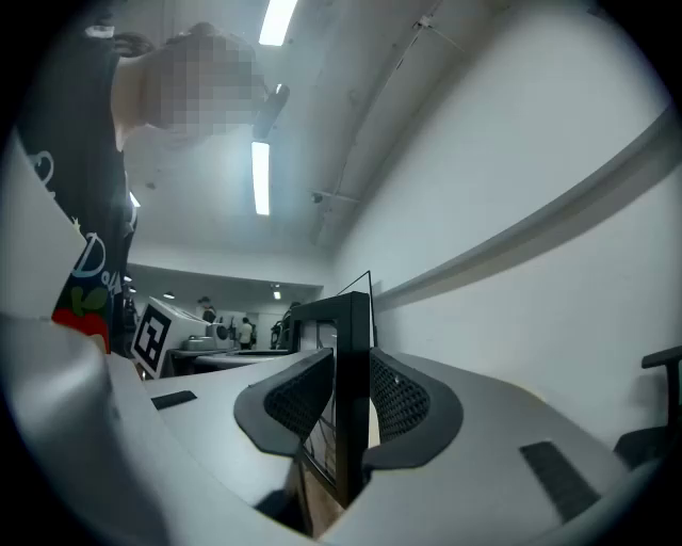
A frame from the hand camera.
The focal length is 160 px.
Q: Is the camera more than 2 ft away from the surface at <387, 271>?
A: Yep.
Q: Can you tell me whether the surface at <231, 270> or the surface at <271, 294> is closer to the camera?
A: The surface at <231, 270>.
Q: Could you estimate how far the surface at <454, 267> is from the camera? No need to be exact.
A: Approximately 3 ft.
Q: Depth estimate for the surface at <212, 257>, please. No need to be exact.
A: Approximately 9 ft.
